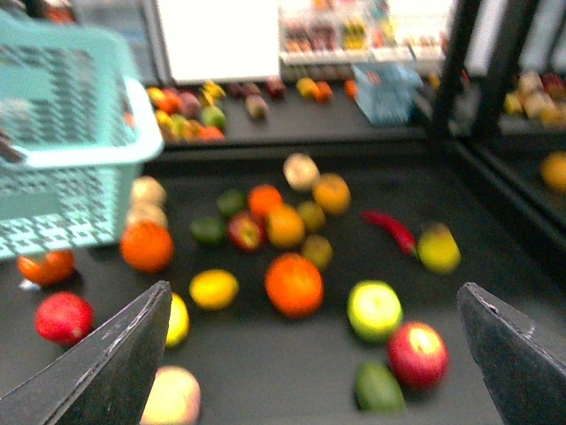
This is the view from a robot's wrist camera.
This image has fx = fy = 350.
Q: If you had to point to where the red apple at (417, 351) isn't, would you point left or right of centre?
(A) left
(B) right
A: (A)
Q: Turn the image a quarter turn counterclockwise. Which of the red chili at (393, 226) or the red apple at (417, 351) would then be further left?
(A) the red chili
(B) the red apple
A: (A)
